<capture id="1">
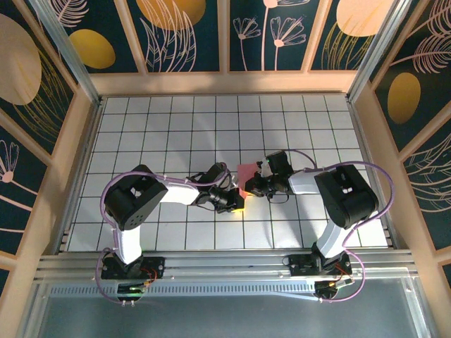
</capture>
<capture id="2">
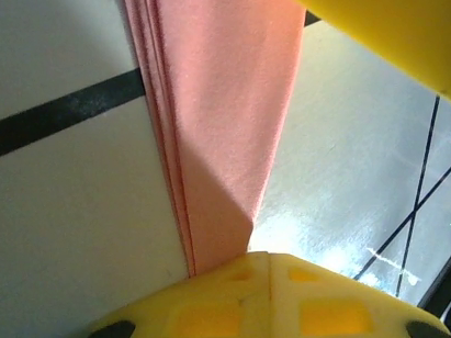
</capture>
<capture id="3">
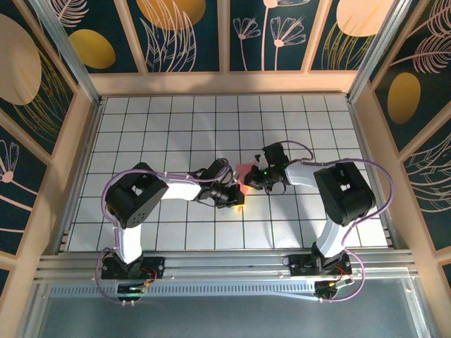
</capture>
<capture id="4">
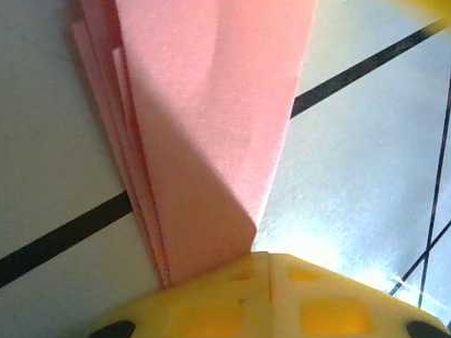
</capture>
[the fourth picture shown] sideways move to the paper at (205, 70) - left by 9 millimetres
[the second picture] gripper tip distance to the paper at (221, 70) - 50 millimetres
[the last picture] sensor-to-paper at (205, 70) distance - 66 millimetres
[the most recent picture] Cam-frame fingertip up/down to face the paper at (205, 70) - up
